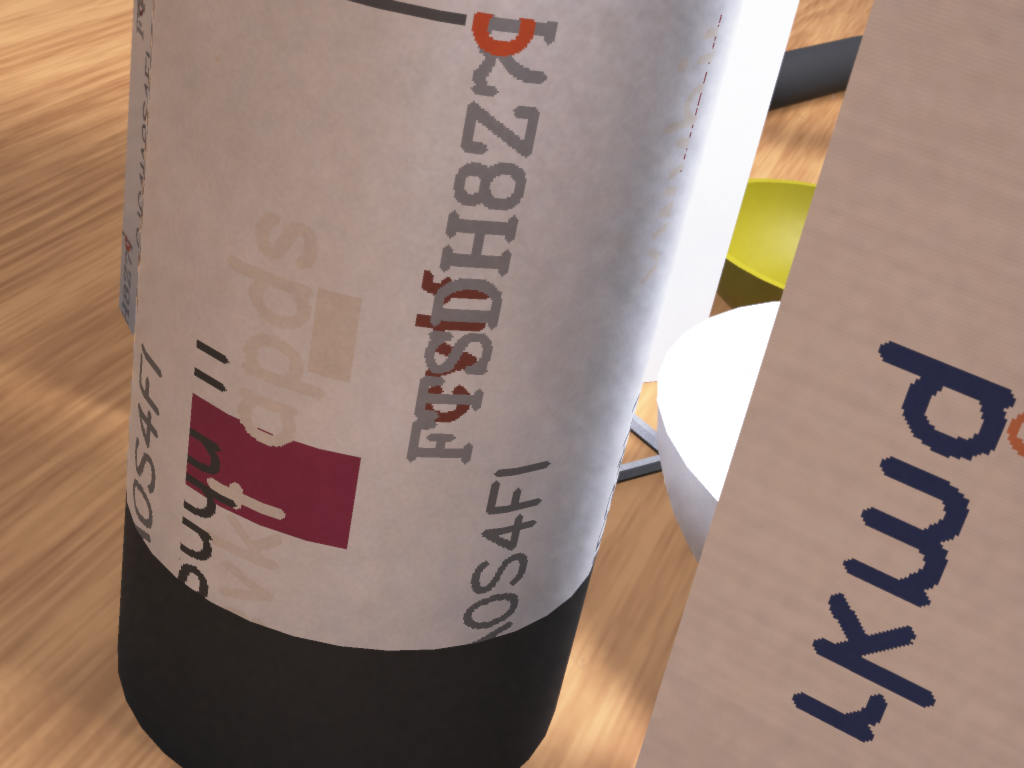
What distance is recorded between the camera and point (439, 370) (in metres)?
0.20

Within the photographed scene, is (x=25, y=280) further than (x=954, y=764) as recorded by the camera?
Yes

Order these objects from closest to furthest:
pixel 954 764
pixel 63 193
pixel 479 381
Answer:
pixel 954 764
pixel 479 381
pixel 63 193

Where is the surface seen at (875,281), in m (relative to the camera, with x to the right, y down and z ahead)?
(0.041, -0.012, 0.158)

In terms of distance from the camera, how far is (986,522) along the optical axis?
16.1cm

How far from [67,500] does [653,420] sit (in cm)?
15.7

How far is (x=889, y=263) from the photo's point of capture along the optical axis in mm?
156

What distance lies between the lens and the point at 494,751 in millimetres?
253

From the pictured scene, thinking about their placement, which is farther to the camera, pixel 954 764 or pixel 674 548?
pixel 674 548

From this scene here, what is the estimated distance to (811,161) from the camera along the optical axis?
0.60m

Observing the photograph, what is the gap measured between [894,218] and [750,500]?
0.04 metres

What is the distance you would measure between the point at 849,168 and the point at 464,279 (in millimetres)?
59

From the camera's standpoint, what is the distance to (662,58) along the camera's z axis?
0.19m

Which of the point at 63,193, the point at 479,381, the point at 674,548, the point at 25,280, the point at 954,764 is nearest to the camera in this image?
the point at 954,764

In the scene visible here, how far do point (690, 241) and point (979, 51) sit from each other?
9.37 inches

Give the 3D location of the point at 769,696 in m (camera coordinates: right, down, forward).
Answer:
(0.034, 0.041, 0.186)

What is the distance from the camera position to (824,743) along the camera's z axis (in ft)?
0.60

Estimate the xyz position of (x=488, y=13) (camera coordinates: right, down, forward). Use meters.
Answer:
(-0.003, -0.046, 0.175)

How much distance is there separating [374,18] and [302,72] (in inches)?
0.51

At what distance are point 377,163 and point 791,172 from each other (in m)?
0.42

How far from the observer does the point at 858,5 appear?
0.87 meters

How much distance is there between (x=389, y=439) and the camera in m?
0.21
